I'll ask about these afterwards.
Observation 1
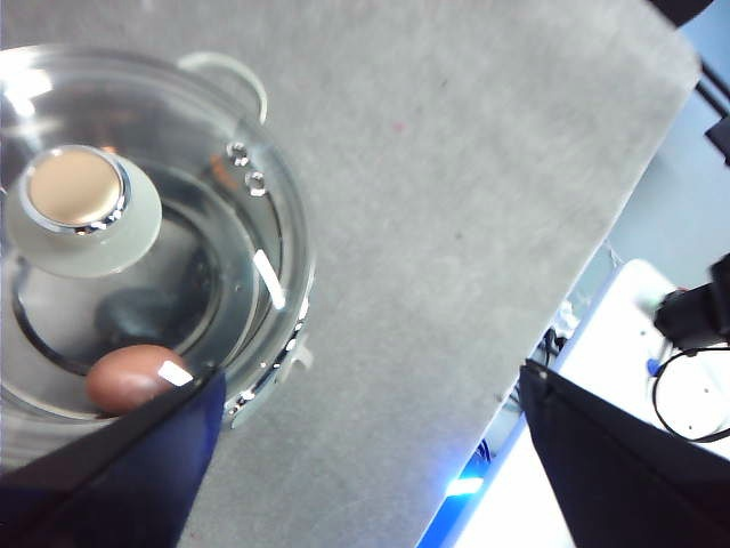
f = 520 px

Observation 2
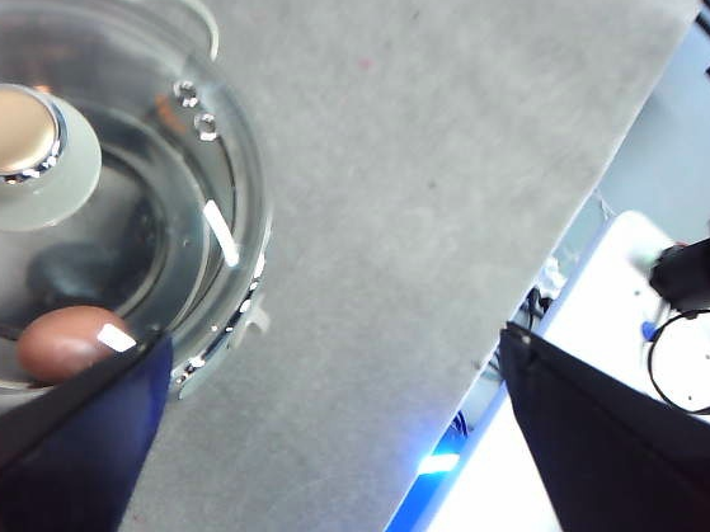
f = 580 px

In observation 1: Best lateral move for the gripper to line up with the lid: left.
